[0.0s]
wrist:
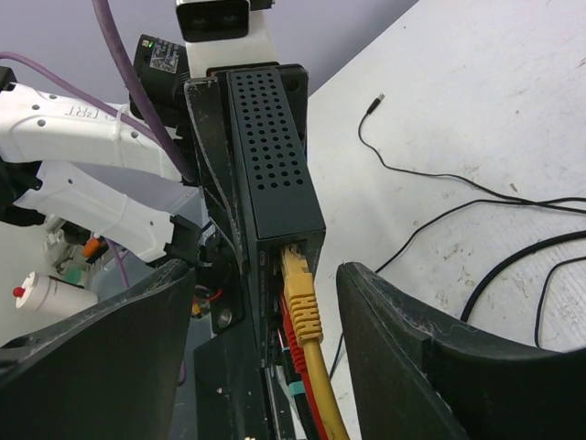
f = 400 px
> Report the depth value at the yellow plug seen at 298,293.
About 134 millimeters.
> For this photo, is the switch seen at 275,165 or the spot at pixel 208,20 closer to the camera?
The switch seen at 275,165.
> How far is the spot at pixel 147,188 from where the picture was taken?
About 876 millimeters.
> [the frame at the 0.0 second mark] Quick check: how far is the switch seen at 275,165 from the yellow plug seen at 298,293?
About 55 millimeters.
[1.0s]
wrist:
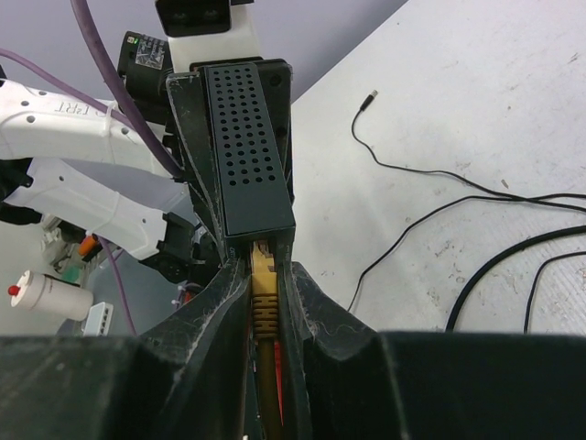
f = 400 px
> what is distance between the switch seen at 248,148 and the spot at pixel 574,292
About 334 millimeters.
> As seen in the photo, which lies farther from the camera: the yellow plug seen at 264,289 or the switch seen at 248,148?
The switch.
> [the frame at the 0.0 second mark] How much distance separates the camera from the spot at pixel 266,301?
About 180 millimeters.
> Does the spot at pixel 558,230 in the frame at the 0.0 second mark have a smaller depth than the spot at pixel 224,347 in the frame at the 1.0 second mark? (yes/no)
No.
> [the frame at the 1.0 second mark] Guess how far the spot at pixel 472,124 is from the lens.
About 486 millimeters.
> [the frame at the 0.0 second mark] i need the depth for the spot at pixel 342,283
About 136 millimeters.
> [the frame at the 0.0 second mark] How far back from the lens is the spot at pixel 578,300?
About 355 millimeters.
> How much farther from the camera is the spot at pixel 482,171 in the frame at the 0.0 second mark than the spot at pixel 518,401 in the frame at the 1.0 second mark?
432 millimeters.
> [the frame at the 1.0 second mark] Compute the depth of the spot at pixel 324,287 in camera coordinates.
About 528 millimeters.
